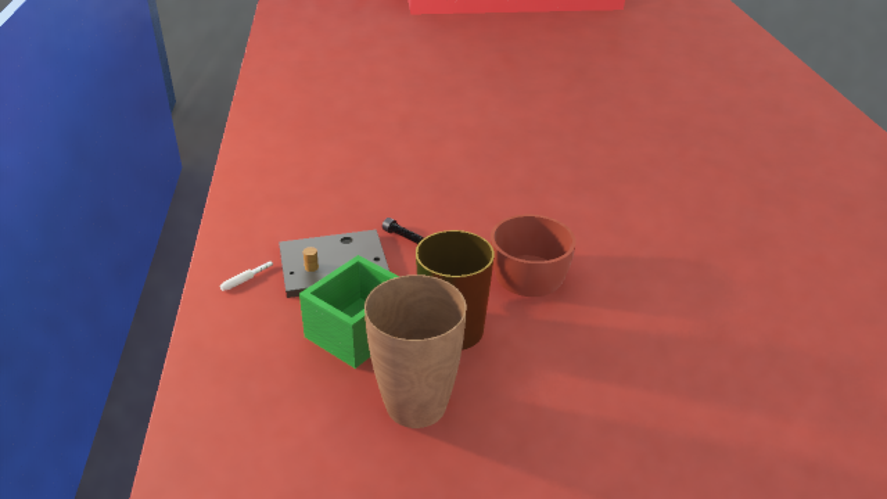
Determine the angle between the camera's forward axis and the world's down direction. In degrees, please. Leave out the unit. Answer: 54
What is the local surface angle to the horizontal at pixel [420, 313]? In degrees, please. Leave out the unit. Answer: 85
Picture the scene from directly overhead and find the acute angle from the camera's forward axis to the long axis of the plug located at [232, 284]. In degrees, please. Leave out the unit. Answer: 45
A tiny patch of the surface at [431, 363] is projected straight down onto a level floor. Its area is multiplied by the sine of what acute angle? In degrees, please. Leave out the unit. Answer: 4
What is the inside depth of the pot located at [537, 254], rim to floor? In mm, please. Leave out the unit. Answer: 54
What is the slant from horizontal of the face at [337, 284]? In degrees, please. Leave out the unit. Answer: 89
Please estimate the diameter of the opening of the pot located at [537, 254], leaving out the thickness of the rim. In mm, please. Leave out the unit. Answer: 92
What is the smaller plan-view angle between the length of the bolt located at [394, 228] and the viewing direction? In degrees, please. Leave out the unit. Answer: 51
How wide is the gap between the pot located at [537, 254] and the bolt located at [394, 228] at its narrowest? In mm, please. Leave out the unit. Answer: 88
